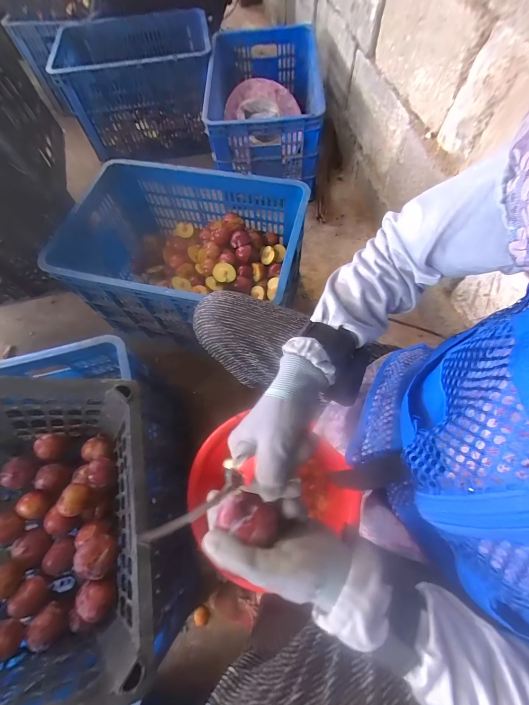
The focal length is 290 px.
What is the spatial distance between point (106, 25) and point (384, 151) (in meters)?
1.189

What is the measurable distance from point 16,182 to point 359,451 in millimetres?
913

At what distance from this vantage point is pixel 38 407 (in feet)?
1.430

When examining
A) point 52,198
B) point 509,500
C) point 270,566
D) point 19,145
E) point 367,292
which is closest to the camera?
point 509,500

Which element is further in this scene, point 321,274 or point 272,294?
point 321,274

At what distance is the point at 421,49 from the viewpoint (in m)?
0.627

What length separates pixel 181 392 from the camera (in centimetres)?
80.3

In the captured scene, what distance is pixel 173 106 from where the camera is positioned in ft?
3.693

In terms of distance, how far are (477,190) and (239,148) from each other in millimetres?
920

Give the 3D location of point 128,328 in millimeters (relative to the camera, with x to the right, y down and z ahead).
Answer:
(-393, -70, 848)

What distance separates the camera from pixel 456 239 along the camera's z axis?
9.20 inches

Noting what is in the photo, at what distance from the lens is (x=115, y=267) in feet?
2.991

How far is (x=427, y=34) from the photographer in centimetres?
60.3

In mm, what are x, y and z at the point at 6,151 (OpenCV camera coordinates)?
(-538, -420, 611)

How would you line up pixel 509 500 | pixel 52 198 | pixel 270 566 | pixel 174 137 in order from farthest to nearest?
pixel 174 137, pixel 52 198, pixel 270 566, pixel 509 500

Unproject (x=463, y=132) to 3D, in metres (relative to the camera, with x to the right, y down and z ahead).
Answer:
(0.379, -0.418, 0.557)

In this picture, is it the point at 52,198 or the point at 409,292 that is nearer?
the point at 409,292

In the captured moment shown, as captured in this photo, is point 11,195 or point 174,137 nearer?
point 11,195

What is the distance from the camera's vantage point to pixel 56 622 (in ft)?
1.408

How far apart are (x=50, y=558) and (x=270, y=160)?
1111 mm

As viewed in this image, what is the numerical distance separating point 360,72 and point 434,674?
126.6 cm

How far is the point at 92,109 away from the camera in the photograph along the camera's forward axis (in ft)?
3.535

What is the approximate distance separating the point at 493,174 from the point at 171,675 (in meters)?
0.911
